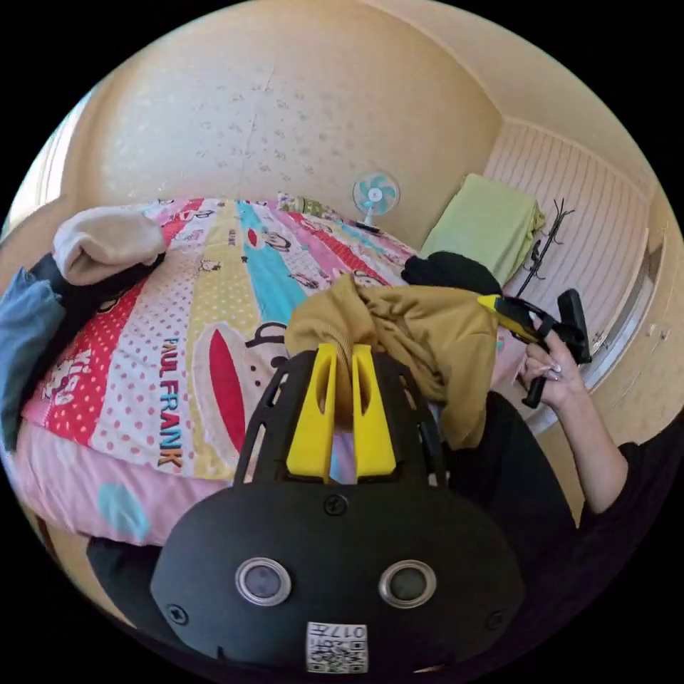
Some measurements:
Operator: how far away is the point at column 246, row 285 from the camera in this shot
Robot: 39.4 centimetres
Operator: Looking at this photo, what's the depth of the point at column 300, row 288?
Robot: 46.1 centimetres
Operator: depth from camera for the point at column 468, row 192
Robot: 169.4 centimetres
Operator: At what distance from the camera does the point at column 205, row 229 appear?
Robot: 56.3 centimetres
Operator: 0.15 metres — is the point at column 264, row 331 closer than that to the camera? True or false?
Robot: False
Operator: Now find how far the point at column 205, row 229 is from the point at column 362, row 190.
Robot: 133.9 centimetres
